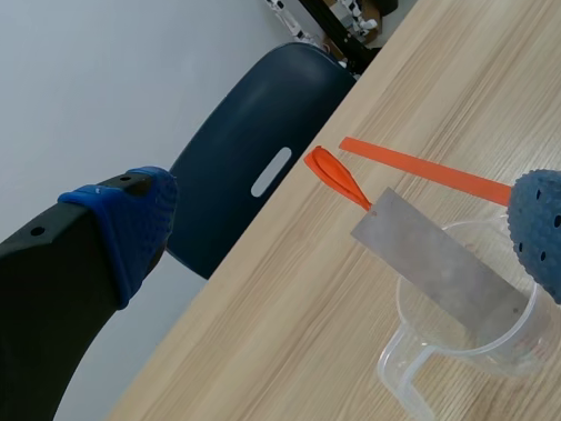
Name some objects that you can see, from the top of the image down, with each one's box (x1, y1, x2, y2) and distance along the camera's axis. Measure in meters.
1. dark blue chair: [168, 43, 355, 279]; 0.781 m
2. orange strip: [340, 138, 511, 207]; 0.401 m
3. orange strip: [304, 147, 372, 211]; 0.310 m
4. gray metal strip: [352, 189, 528, 340]; 0.307 m

